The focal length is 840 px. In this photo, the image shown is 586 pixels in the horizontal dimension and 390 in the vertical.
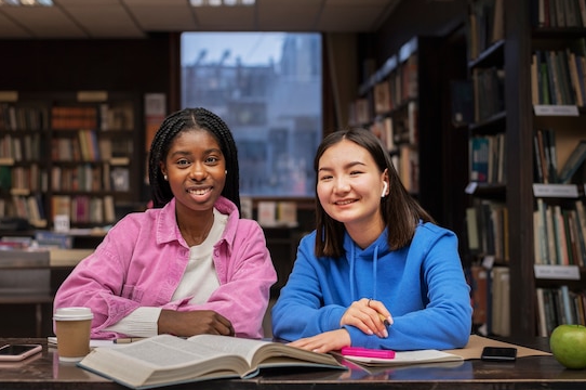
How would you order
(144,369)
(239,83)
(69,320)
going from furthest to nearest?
1. (239,83)
2. (69,320)
3. (144,369)

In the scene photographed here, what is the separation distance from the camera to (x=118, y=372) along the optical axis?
4.21ft

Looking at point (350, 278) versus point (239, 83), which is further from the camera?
point (239, 83)

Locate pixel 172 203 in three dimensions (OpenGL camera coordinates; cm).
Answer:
(-29, -2, -205)

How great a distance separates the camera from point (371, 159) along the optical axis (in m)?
1.87

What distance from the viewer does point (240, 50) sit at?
31.1 ft

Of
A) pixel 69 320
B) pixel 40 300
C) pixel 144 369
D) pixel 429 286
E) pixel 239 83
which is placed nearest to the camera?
pixel 144 369

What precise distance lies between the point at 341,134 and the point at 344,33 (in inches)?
292

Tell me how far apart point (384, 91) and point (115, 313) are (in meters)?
5.59

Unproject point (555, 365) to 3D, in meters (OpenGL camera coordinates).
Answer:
(0.46, -0.30, -1.47)

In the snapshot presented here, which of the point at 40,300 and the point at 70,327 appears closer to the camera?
the point at 70,327

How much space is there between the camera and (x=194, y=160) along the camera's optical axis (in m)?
1.98

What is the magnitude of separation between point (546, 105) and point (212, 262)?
7.43ft

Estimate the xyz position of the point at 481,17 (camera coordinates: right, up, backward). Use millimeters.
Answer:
(1022, 957, -4569)

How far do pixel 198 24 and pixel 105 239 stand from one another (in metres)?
6.94

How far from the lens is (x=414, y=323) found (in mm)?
1629

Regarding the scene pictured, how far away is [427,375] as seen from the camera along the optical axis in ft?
4.38

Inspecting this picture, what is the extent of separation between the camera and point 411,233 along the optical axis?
1.90 m

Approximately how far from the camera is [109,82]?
9224mm

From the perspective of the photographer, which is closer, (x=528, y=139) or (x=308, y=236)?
(x=308, y=236)

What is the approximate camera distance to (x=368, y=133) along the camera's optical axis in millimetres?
1920

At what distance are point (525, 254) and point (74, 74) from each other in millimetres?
6616

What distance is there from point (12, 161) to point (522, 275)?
21.2 feet
